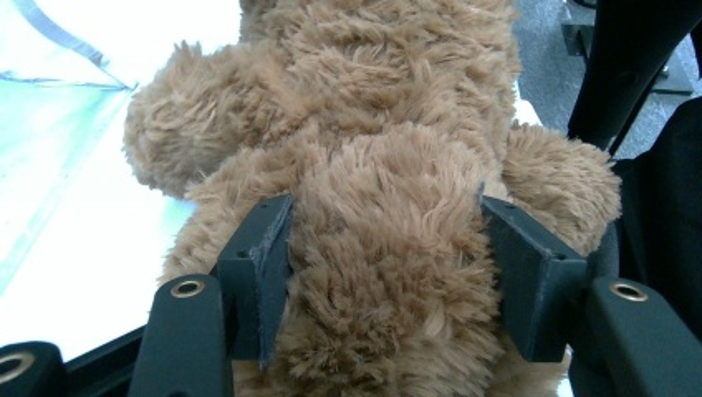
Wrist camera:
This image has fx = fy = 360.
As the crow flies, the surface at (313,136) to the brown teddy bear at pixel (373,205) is 3 centimeters.
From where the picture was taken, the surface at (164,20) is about 31 centimeters away.
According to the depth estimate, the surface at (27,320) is 19 centimeters from the camera.
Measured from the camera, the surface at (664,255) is 25 centimeters away.
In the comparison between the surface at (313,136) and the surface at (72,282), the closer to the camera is the surface at (313,136).
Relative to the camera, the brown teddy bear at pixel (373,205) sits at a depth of 8 centimeters.
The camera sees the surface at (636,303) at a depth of 6 centimeters.
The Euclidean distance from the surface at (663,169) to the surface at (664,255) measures 8 centimeters.
